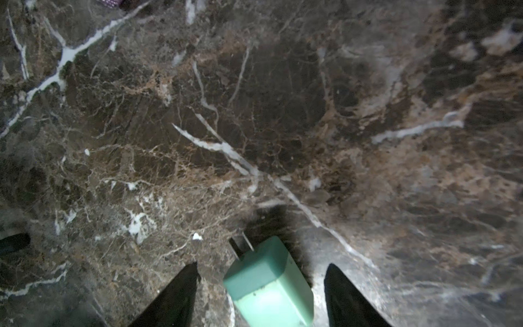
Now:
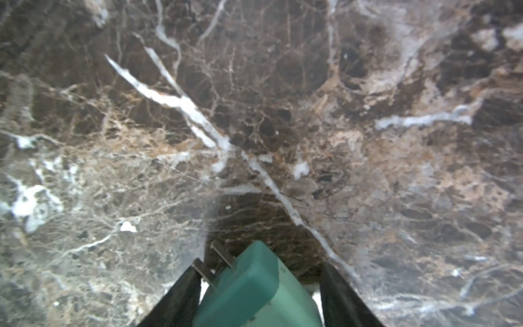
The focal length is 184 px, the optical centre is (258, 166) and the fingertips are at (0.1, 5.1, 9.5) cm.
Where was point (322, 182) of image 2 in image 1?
[333, 191]
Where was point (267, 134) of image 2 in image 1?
[285, 160]
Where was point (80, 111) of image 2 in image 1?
[160, 162]
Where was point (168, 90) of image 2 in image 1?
[213, 139]
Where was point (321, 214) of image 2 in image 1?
[336, 217]
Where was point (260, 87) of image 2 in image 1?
[275, 127]
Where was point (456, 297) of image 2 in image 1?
[478, 284]
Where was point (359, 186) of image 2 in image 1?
[365, 192]
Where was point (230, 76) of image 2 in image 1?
[253, 122]
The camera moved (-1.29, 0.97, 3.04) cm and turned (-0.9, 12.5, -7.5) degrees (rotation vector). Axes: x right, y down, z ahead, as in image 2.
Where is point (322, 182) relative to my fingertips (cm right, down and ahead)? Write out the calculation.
Same point in image 1: (333, 191)
Lens distortion: small
With the camera's turn undone = (333, 191) rotated by (0.9, -12.5, 7.5) degrees = (286, 193)
Shift in x = 286 - 322 = -36 px
Pixels from centre = 286 - 258 = 28 px
Depth = (focal length * move right - pixels from centre * move ahead) / shift = (184 * (-1.29) - 28 * 3.04) / (-36) = (-237.36 - 85.12) / (-36) = -322.48 / (-36) = 9.0 cm
Right of the camera = (x - centre x) * depth / focal length = (322 - 258) * 9.0 / 184 = 3.1 cm
Down from the camera = (y - centre y) * depth / focal length = (182 - 166) * 9.0 / 184 = 0.8 cm
From the fingertips = (right, down, depth) - fingertips = (3.1, 0.8, 9.0) - (0.1, 5.1, 9.5) = (3.0, -4.3, -0.5) cm
Between the fingers? no
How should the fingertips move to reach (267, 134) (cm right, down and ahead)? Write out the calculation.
Same point in image 1: (285, 160)
Lens distortion: small
With the camera's turn undone = (285, 160) rotated by (0.9, -12.5, 7.5) degrees = (245, 158)
Shift in y = 158 - 134 = 24 px
Pixels from centre = 158 - 166 = -8 px
Depth = (focal length * move down - pixels from centre * move ahead) / shift = (184 * 0.97 - (-8) * 3.04) / 24 = (178.48 - (-24.32)) / 24 = 202.8 / 24 = 8.5 cm
Right of the camera = (x - centre x) * depth / focal length = (267 - 258) * 8.5 / 184 = 0.4 cm
Down from the camera = (y - centre y) * depth / focal length = (134 - 166) * 8.5 / 184 = -1.5 cm
From the fingertips = (right, down, depth) - fingertips = (0.4, -1.5, 8.5) - (0.1, 5.1, 9.5) = (0.3, -6.6, -1.0) cm
Between the fingers? no
